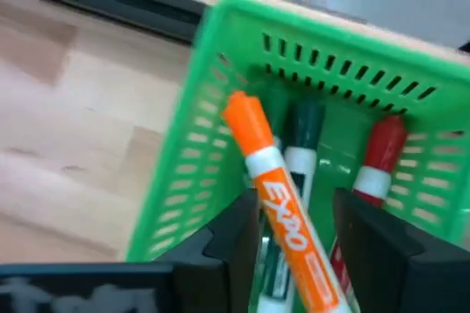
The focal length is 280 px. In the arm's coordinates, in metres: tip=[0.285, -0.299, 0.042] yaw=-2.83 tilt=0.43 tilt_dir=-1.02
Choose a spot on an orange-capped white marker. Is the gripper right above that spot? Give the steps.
Orange-capped white marker: pixel (280, 209)
Spot straight below the gripper: (301, 199)
Error right in the picture ≈ -0.010 m
Error up in the picture ≈ -0.004 m
Picture right, in the arm's axes = (cos(yaw), sin(yaw)) = (cos(-2.83), sin(-2.83)) = (-0.952, -0.307)
Picture up, in the arm's axes = (-sin(yaw), cos(yaw)) = (0.307, -0.952)
Move = error right × picture right + error up × picture up = -0.010 × (-0.952, -0.307) + (-0.004) × (0.307, -0.952) = (0.008, 0.007) m
Target = tip + move = (0.285, -0.299) + (0.008, 0.007) = (0.293, -0.292) m
Distance to move = √(0.008² + 0.007²) = 0.011 m
Lined up (within 0.02 m)? 0.011 < 0.02, so yes
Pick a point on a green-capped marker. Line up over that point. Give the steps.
Green-capped marker: pixel (302, 140)
Spot straight below the gripper: (301, 199)
Error right in the picture ≈ -0.001 m
Error up in the picture ≈ 0.028 m
Picture right, in the arm's axes = (cos(yaw), sin(yaw)) = (cos(-2.83), sin(-2.83)) = (-0.952, -0.307)
Picture up, in the arm's axes = (-sin(yaw), cos(yaw)) = (0.307, -0.952)
Move = error right × picture right + error up × picture up = -0.001 × (-0.952, -0.307) + 0.028 × (0.307, -0.952) = (0.010, -0.026) m
Target = tip + move = (0.285, -0.299) + (0.010, -0.026) = (0.295, -0.325) m
Distance to move = √(0.010² + (-0.026)²) = 0.028 m
Lined up before the move (within 0.02 m)? 0.028 ≥ 0.02, so no
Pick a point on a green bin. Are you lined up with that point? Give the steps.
Green bin: pixel (345, 36)
Spot straight below the gripper: (301, 199)
Error right in the picture ≈ 0.016 m
Error up in the picture ≈ 0.061 m
Picture right, in the arm's axes = (cos(yaw), sin(yaw)) = (cos(-2.83), sin(-2.83)) = (-0.952, -0.307)
Picture up, in the arm's axes = (-sin(yaw), cos(yaw)) = (0.307, -0.952)
Move = error right × picture right + error up × picture up = 0.016 × (-0.952, -0.307) + 0.061 × (0.307, -0.952) = (0.003, -0.063) m
Target = tip + move = (0.285, -0.299) + (0.003, -0.063) = (0.288, -0.362) m
Distance to move = √(0.003² + (-0.063)²) = 0.063 m
Lined up (within 0.02 m)? 0.063 ≥ 0.02, so no
